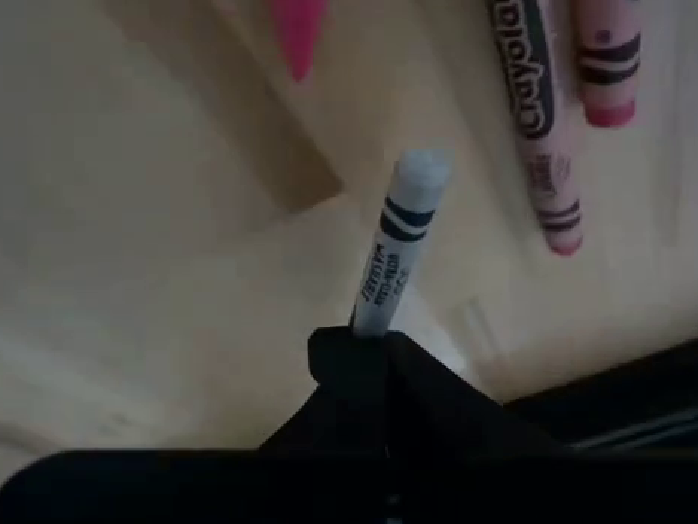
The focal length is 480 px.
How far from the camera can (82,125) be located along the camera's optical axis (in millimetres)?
81

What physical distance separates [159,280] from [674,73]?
10.9 cm

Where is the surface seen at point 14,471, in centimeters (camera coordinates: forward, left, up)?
(16.4, 11.6, -7.2)

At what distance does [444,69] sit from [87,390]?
0.125 meters

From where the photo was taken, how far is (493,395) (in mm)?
163

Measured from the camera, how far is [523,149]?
94 mm

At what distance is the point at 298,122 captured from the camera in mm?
85

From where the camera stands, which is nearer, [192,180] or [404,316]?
[192,180]

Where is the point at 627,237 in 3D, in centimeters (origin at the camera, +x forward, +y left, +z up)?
(11.5, -6.5, 0.6)

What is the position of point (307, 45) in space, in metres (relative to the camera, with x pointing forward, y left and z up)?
(0.075, 0.006, 0.033)

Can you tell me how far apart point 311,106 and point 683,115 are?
0.232 ft

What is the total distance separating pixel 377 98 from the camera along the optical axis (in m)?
0.083

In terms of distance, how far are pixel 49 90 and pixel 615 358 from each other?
16.3 cm

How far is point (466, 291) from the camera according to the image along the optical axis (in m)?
0.122

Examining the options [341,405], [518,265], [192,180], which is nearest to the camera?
[341,405]

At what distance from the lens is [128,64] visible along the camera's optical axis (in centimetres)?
7.5

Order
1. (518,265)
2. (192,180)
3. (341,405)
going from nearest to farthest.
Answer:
(341,405) → (192,180) → (518,265)

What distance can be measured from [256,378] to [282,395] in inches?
0.47

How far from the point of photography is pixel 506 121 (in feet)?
0.293

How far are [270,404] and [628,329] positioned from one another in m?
0.110

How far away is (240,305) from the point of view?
0.385 feet

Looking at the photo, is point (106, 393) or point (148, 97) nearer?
point (148, 97)
